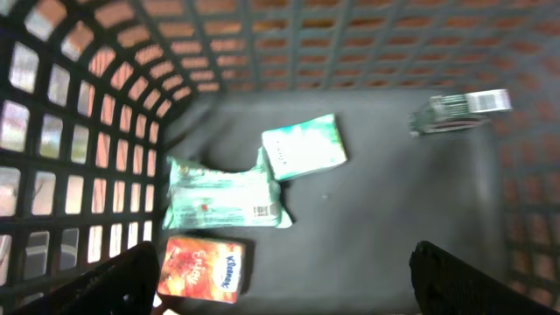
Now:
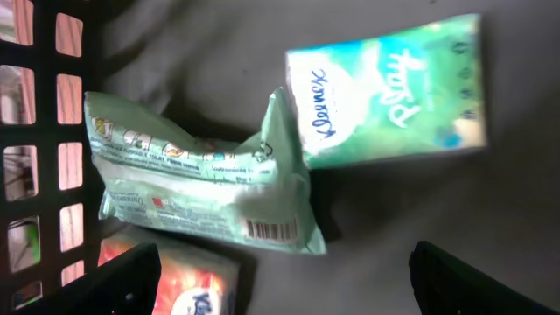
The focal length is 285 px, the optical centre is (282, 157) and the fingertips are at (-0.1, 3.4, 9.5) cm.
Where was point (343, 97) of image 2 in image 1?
[289, 147]
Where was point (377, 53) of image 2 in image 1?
[300, 129]
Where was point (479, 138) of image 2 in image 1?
[343, 158]
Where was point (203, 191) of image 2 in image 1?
[232, 193]
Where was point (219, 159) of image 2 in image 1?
[242, 175]
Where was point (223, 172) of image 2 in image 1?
[243, 181]
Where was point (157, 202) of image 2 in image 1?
[204, 208]
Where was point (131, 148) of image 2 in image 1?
[197, 177]
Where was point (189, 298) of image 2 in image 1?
[224, 258]
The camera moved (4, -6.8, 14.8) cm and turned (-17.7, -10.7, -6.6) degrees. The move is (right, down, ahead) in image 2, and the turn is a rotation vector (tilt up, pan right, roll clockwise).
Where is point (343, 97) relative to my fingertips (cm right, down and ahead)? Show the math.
In image 1: (289, 147)
Lens distortion: small
Without the rotation = (289, 147) rotated by (17.7, 10.7, 6.6) degrees = (352, 58)
Disparity in y = 58 - 97 = -39 px
Pixels from centre = 58 - 157 = -99 px
Depth = (focal length * move down - pixels from centre * move ahead) / disparity = (285 * (-6.8) - (-99) * 14.8) / (-39) = (-1938 - (-1465.2)) / (-39) = -472.8 / (-39) = 12.1 cm
Right of the camera = (x - centre x) * depth / focal length = (343 - 282) * 12.1 / 285 = 2.6 cm
Down from the camera = (y - centre y) * depth / focal length = (97 - 157) * 12.1 / 285 = -2.5 cm
Offset = (right, down, depth) - fingertips = (2.6, -2.5, 12.1) - (-0.1, 3.4, 9.5) = (2.7, -5.9, 2.6) cm
Between the fingers? no
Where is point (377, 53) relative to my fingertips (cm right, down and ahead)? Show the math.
In image 1: (300, 129)
Lens distortion: small, but there's too little parallax to triangulate reliably
Depth by eye ≈ 11.6 cm
Right of the camera = (x - centre x) * depth / focal length = (377 - 282) * 11.6 / 285 = 3.9 cm
Down from the camera = (y - centre y) * depth / focal length = (53 - 157) * 11.6 / 285 = -4.2 cm
Offset = (right, down, depth) - fingertips = (3.9, -4.2, 11.6) - (-0.1, 3.4, 9.5) = (4.0, -7.6, 2.1) cm
Between the fingers? no
